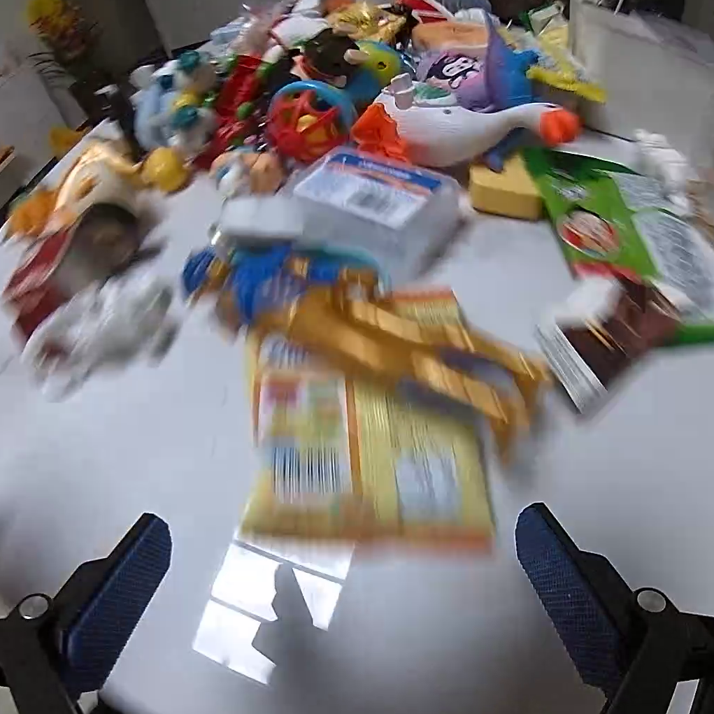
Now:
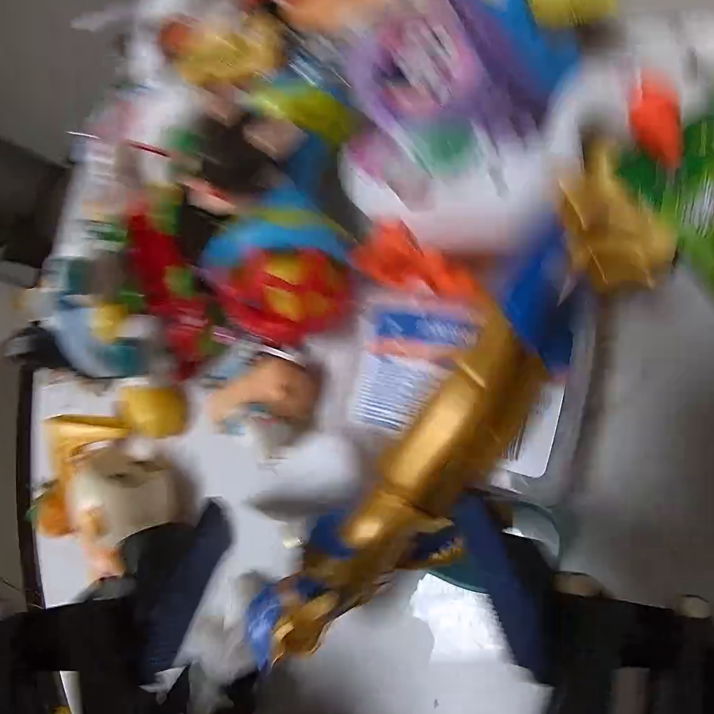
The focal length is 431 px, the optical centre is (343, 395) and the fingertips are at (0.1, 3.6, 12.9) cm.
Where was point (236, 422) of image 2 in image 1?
[230, 165]
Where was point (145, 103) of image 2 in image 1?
[295, 21]
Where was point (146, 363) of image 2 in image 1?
[191, 136]
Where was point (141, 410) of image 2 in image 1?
[167, 157]
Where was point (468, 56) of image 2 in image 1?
[481, 75]
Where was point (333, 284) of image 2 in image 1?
[333, 134]
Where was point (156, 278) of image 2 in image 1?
[232, 102]
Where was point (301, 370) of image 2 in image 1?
[281, 167]
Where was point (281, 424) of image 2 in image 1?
[250, 184]
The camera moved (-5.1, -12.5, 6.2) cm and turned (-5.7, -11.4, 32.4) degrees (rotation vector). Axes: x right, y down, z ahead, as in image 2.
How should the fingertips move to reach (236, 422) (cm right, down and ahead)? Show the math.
In image 1: (230, 165)
Lens distortion: too large to triangulate
Estimated depth ≈ 18.7 cm
Right of the camera = (x - centre x) × depth / focal length = (236 - 343) × 18.7 / 431 = -4.6 cm
Down from the camera = (y - centre y) × depth / focal length = (422 - 395) × 18.7 / 431 = 1.2 cm
Offset = (right, down, depth) - fingertips = (-4.6, 1.2, 18.7) - (0.1, 3.6, 12.9) = (-4.7, -2.4, 5.8) cm
If I closed now, would that point be between the fingertips? no
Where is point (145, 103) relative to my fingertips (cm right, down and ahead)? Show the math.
In image 1: (295, 21)
Lens distortion: too large to triangulate
Estimated depth ≈ 20.3 cm
Right of the camera ≈ -12.4 cm
Down from the camera ≈ -18.4 cm
Offset = (right, down, depth) - fingertips = (-12.4, -18.4, 20.3) - (0.1, 3.6, 12.9) = (-12.5, -22.0, 7.4) cm
If I closed now, would that point be between the fingertips? no
